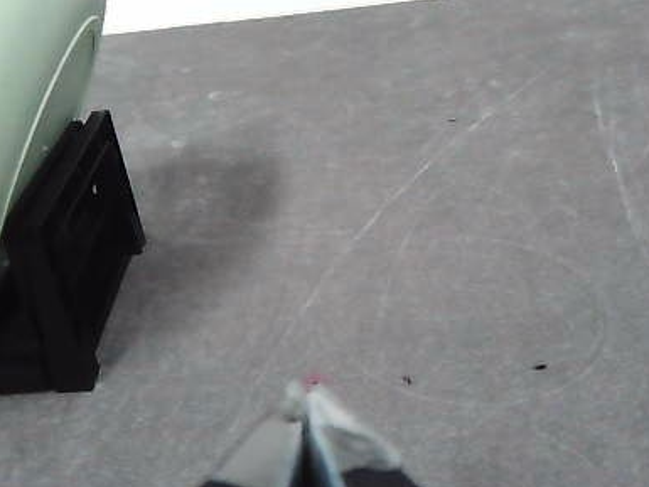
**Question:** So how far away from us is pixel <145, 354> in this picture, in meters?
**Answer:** Somewhere near 0.332 m.

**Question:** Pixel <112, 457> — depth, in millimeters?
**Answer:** 283 mm or so.

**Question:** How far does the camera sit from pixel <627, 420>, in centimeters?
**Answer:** Depth: 27.5 cm.

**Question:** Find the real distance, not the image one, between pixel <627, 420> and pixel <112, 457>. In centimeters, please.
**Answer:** About 19.0 cm apart.

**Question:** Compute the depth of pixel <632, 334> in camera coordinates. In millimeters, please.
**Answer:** It's 313 mm away.

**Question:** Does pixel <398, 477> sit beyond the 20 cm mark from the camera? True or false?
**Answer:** False.

